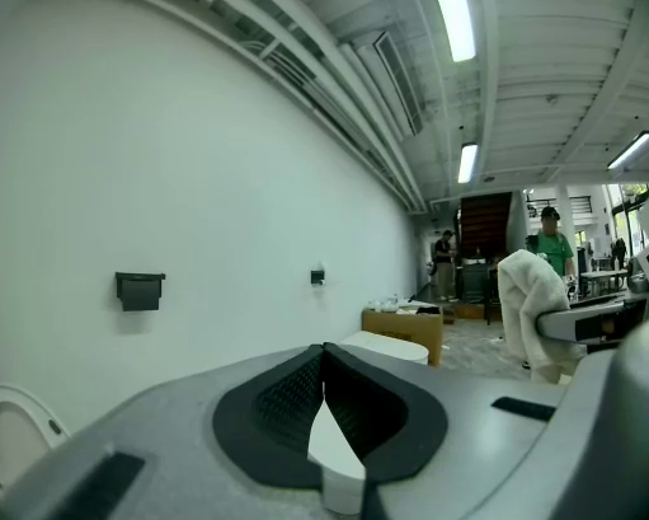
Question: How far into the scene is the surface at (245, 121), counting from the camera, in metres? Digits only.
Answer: 0.937

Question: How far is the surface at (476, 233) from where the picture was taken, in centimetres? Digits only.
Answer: 427.8

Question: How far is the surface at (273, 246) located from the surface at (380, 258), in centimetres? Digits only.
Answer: 190.9

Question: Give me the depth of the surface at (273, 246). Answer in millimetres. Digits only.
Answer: 1141

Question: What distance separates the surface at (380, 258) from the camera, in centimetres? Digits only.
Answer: 269.5

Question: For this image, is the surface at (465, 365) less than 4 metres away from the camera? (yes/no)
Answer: Yes

